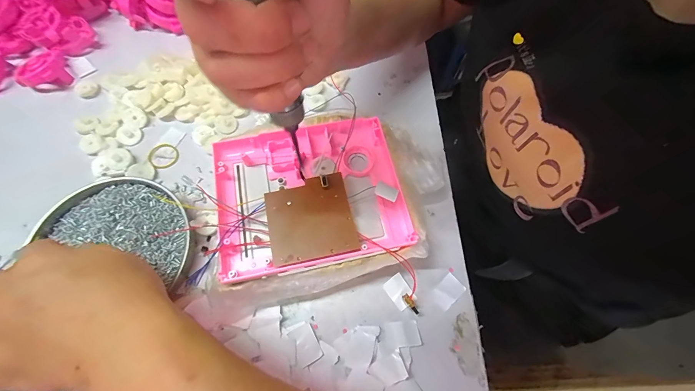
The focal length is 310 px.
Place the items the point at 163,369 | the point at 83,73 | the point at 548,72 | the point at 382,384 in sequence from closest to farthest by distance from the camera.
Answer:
the point at 163,369 < the point at 548,72 < the point at 382,384 < the point at 83,73

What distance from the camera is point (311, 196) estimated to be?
27.8 centimetres

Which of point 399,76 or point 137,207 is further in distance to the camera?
point 399,76

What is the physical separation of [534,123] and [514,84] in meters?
0.031

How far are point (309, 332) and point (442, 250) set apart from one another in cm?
14.6

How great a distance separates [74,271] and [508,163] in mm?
295

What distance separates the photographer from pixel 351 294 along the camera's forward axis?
284mm

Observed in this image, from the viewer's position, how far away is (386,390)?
251mm

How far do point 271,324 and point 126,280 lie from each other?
0.123m

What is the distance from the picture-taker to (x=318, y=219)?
0.269 meters

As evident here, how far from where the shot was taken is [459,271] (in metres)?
0.294

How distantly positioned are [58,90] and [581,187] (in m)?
0.517

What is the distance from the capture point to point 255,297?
257mm

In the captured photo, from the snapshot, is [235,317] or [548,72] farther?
[235,317]

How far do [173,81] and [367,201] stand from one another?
26.9 cm

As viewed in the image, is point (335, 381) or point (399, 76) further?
point (399, 76)

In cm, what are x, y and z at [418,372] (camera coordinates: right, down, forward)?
(6.0, 14.9, 26.0)

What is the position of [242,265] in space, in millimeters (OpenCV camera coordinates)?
(-87, 58, 256)

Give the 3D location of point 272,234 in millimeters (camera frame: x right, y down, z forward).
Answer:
(-63, 33, 261)

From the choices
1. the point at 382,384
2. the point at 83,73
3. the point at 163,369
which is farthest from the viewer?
the point at 83,73

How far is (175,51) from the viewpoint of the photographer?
1.267ft

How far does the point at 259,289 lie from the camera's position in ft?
0.833

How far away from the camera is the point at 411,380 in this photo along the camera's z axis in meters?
0.256
